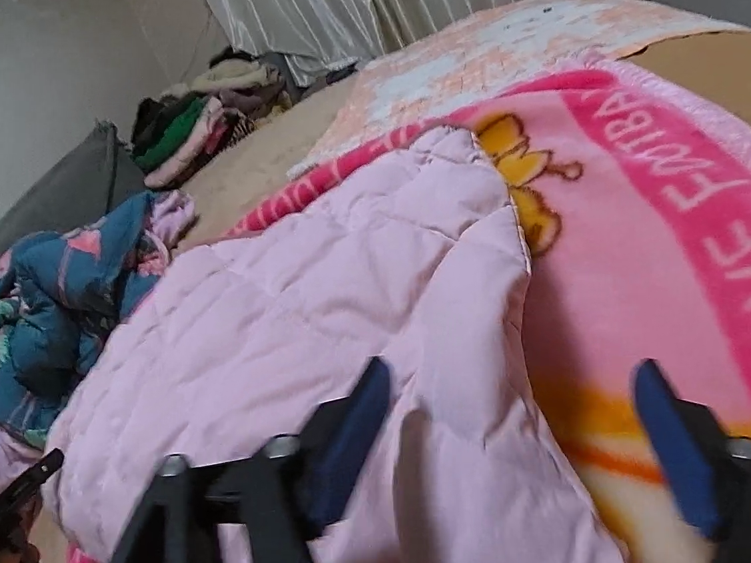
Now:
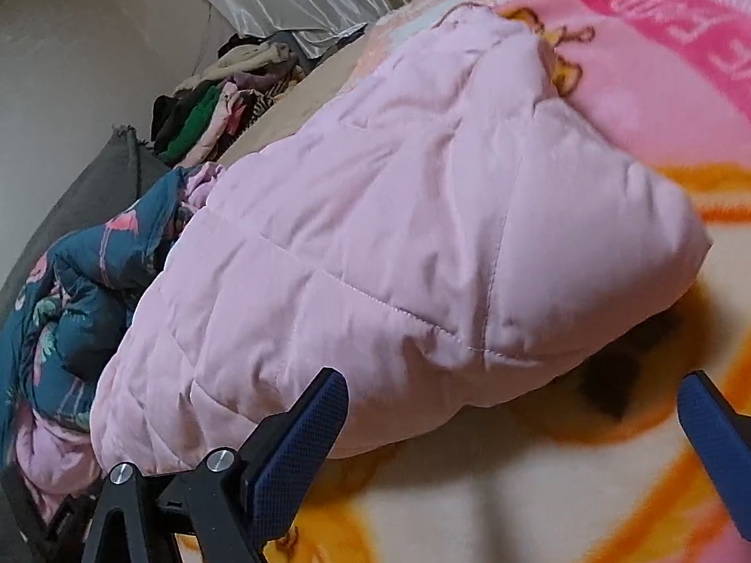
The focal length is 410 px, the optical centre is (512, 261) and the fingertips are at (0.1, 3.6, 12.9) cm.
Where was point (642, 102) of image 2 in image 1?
[620, 295]
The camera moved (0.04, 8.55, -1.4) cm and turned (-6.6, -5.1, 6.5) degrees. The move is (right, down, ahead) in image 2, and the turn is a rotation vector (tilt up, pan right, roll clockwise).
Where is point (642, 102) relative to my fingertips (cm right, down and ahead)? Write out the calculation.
Match in image 1: (620, 295)
Lens distortion: too large to triangulate
Estimated depth ≈ 23.5 cm
Right of the camera ≈ 8.1 cm
Down from the camera ≈ -10.0 cm
Offset = (right, down, depth) − fingertips = (8.1, -10.0, 23.5) − (0.1, 3.6, 12.9) = (8.0, -13.6, 10.6) cm
Between the fingers? no
